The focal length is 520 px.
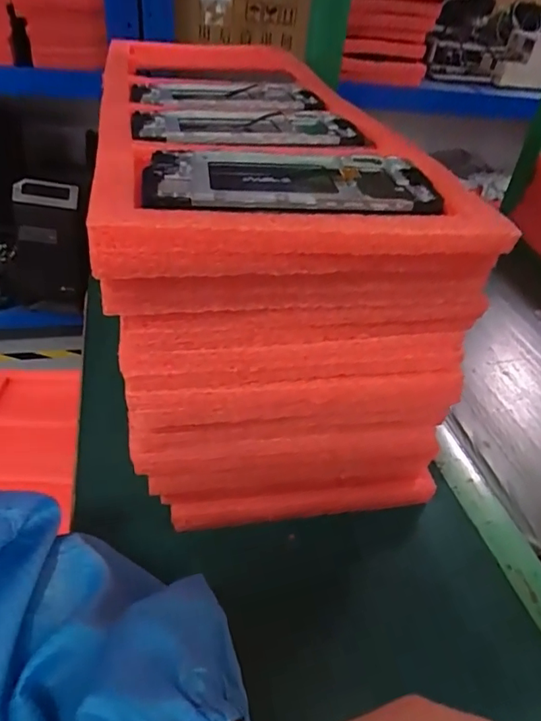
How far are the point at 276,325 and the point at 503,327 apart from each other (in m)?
0.569

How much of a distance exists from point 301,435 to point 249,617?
0.140 meters

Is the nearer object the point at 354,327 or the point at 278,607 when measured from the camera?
the point at 354,327

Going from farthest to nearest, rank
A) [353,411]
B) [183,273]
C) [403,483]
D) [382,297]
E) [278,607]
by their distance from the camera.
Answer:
[403,483] → [278,607] → [353,411] → [382,297] → [183,273]

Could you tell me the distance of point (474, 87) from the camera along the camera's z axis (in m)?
1.588

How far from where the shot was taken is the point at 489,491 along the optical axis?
46.3 centimetres

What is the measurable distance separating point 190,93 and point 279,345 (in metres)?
0.301

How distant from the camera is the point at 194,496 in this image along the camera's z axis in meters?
0.370

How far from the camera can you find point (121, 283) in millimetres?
241

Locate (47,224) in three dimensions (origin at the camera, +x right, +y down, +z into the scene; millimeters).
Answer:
(-661, -403, 1536)

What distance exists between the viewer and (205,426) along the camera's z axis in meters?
0.315

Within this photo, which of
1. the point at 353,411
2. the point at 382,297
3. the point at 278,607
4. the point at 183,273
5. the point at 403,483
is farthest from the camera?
the point at 403,483

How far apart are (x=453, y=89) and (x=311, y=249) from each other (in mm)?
1585

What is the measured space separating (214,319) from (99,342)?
0.078m

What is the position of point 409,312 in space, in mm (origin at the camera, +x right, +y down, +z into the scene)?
(79, -28, 297)

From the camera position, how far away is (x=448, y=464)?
469 mm

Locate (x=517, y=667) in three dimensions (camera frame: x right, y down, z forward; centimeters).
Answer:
(16.9, 21.0, 35.5)

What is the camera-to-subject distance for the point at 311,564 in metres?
0.374

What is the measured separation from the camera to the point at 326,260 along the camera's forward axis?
9.97 inches

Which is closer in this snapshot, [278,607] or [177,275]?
[177,275]

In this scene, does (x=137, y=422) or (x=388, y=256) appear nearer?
(x=388, y=256)

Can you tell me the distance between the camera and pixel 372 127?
596 millimetres

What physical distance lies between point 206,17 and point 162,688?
4.675ft
